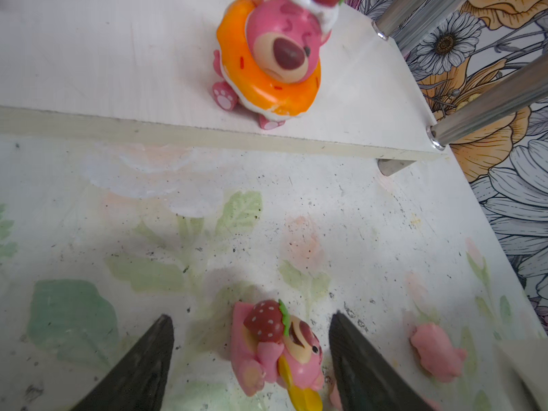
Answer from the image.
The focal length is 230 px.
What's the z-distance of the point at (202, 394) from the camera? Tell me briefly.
About 13.1 cm from the camera.
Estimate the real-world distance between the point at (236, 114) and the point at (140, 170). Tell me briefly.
approx 7.9 cm
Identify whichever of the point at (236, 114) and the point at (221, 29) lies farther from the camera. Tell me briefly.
I'd go with the point at (236, 114).
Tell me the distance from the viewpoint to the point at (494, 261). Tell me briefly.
Roughly 41.6 cm.
